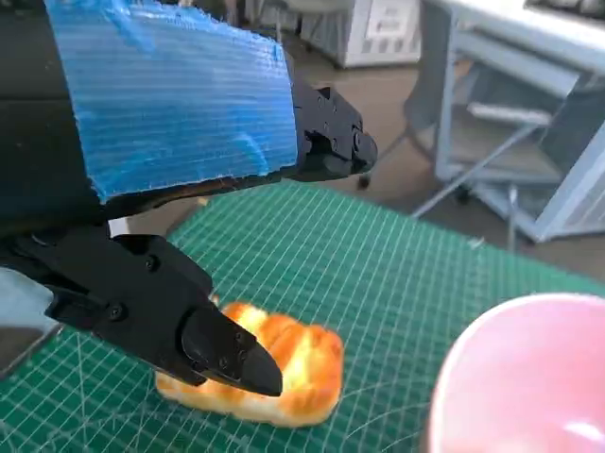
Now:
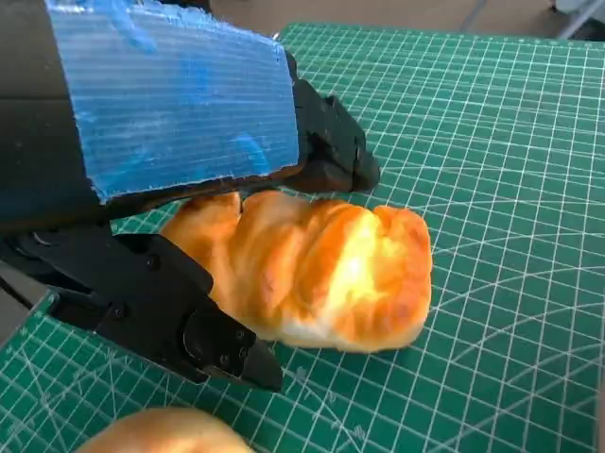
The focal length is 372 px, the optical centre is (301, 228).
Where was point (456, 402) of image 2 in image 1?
out of view
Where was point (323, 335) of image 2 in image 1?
[269, 410]
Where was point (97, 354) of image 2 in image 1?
[72, 418]
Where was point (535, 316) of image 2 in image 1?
[399, 409]
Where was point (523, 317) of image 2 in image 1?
[392, 409]
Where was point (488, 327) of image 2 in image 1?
[371, 413]
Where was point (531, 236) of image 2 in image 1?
[401, 355]
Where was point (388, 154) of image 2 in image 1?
[316, 283]
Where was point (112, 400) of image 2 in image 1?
out of view
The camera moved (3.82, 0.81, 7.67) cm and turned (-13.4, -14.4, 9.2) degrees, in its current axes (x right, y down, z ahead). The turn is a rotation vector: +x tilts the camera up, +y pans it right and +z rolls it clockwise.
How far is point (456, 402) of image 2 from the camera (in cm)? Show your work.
Match in image 1: out of view, so can't triangulate
Estimated depth ≈ 13.0 cm
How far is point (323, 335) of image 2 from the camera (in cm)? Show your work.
Match in image 1: (269, 410)
Lens distortion: small
Without the rotation = (269, 410) rotated by (13.4, 14.4, -9.2) degrees = (383, 309)
Shift in x = 383 − 323 = 60 px
Pixels from centre = 383 − 301 = 82 px
Depth = (focal length × move right − pixels from centre × move ahead) ÷ shift = (372 × 3.82 − 82 × 7.67) ÷ 60 = (1421.04 − 628.94) ÷ 60 = 792.1 ÷ 60 = 13.2 cm
